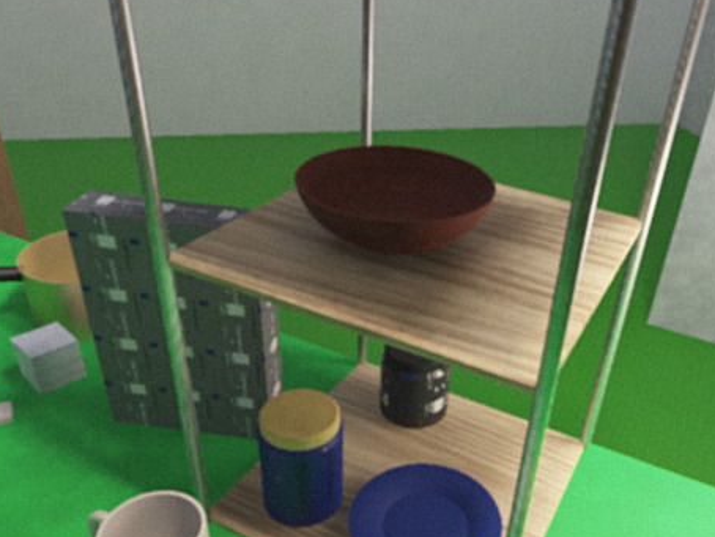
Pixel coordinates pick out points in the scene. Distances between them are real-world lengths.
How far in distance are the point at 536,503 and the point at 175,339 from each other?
42.0cm

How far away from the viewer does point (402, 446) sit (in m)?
0.802

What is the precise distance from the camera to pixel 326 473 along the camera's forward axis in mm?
668

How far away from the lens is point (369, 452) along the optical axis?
0.794 m

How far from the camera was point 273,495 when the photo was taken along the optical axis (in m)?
0.682

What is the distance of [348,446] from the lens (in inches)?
31.63

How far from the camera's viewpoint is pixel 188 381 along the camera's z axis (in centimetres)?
62.9

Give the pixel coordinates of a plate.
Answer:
(426,525)

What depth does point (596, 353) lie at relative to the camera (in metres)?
2.112

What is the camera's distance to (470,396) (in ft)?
6.318

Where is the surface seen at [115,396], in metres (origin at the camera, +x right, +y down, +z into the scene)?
(-0.280, 0.152, 0.833)

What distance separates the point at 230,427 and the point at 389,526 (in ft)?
0.775

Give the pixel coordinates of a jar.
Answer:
(301,457)

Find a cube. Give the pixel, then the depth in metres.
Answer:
(49, 358), 0.889 metres

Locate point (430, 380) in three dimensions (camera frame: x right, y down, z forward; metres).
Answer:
(0.086, 0.132, 0.787)
